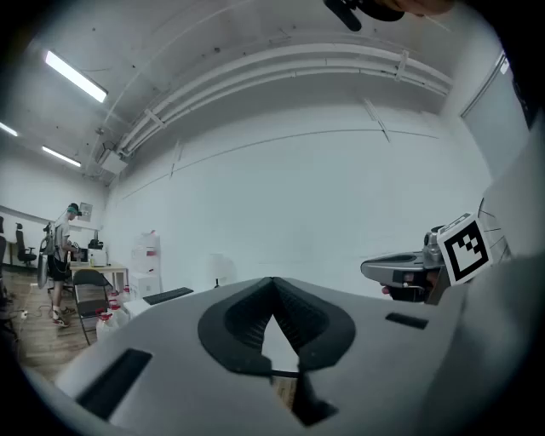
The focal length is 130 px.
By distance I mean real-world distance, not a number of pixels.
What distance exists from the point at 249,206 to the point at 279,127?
857 millimetres

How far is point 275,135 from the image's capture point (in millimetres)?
1112

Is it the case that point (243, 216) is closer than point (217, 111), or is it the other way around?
point (243, 216)

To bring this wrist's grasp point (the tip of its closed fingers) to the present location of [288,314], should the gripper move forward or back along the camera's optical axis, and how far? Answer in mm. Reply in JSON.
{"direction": "back", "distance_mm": 26}

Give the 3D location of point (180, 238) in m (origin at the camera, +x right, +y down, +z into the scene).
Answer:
(-0.937, 0.230, 1.145)

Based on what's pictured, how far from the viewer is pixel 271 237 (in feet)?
3.079

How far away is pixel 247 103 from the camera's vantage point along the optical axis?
4.398 ft

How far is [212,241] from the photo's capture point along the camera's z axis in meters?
1.048

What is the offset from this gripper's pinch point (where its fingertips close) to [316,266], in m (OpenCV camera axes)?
(0.295, 0.289, 0.714)

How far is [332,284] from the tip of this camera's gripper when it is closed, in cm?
88.0

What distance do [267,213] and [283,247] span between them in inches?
11.20

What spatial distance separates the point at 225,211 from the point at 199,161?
2.483 ft

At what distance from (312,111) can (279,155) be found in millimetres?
662

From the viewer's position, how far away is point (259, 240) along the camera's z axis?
954 mm

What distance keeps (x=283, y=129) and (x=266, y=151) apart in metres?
0.305

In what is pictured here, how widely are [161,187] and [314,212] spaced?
75.33 inches

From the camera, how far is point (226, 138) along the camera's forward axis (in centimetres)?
126.0

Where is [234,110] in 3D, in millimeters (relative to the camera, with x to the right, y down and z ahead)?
(-494, -1396, 1362)

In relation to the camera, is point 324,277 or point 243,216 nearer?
point 324,277

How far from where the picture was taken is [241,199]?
3.467 feet

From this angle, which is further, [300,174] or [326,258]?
[300,174]

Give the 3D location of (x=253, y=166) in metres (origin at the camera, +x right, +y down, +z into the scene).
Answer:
(-0.170, -0.448, 1.097)

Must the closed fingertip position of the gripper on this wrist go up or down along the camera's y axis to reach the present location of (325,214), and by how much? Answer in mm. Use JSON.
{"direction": "up", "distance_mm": 70}

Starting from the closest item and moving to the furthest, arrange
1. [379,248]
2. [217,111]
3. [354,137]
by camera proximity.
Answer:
[379,248] → [354,137] → [217,111]

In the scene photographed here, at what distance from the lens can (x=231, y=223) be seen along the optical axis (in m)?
1.037

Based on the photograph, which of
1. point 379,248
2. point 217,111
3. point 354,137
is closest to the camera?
point 379,248

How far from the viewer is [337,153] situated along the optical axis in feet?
3.082
